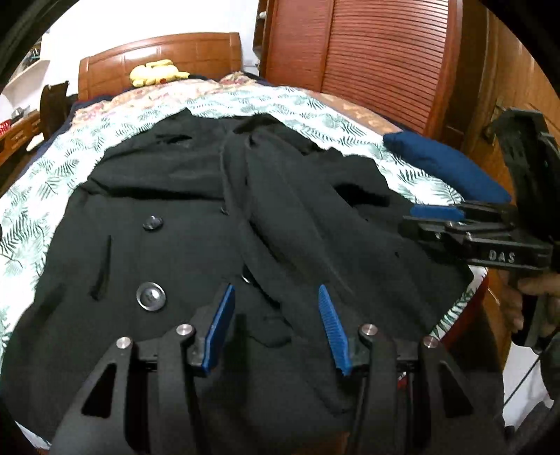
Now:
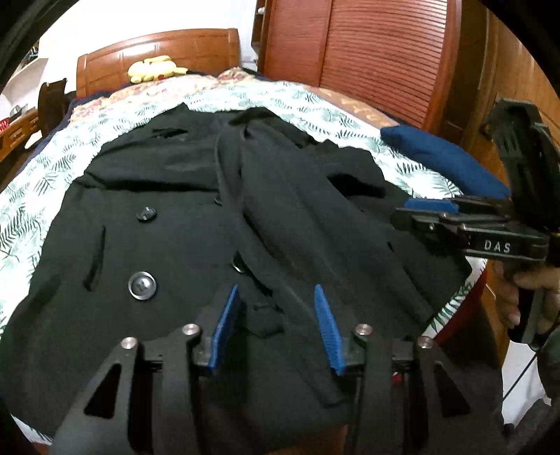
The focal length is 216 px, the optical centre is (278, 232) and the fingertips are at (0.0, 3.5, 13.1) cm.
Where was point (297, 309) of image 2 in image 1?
[302, 315]
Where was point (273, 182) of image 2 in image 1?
[280, 194]
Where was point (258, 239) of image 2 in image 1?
[265, 251]
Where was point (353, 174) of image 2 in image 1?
[358, 183]
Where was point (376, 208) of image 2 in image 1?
[379, 217]
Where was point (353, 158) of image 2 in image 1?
[358, 166]
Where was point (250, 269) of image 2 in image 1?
[257, 281]
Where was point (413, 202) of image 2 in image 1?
[419, 210]
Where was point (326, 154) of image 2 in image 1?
[330, 162]
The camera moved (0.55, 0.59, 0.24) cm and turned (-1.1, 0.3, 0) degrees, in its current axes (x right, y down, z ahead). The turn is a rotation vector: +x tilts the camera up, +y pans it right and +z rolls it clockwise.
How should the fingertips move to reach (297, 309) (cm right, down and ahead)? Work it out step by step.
Same point in image 1: (302, 315)
Lens distortion: small
Without the rotation = (302, 315) rotated by (1.1, -0.3, 0) degrees = (301, 310)
Parallax in x = 301 - 297 = 4 px, too small to triangulate
Depth ≈ 13.0 cm
Right of the camera ≈ 1.2 cm
Down from the camera ≈ 4.9 cm
Offset = (right, down, depth) - fingertips = (1.2, 4.9, 13.0) - (0.0, 3.5, 13.1) = (1.2, 1.4, -0.1) cm
Between the fingers? maybe
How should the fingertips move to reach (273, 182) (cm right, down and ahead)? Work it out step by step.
Same point in image 1: (280, 194)
Lens distortion: small
Without the rotation = (280, 194) rotated by (1.1, -0.3, 0) degrees = (279, 190)
Parallax in y = 190 - 182 = 8 px, too small to triangulate
Depth ≈ 18.4 cm
Right of the camera = (x - centre x) · depth / focal length = (273 - 278) · 18.4 / 216 = -0.4 cm
Down from the camera = (y - centre y) · depth / focal length = (182 - 232) · 18.4 / 216 = -4.3 cm
Offset = (right, down, depth) - fingertips = (-0.4, -4.3, 18.4) - (0.0, 3.5, 13.1) = (-0.4, -7.8, 5.3) cm
Between the fingers? no
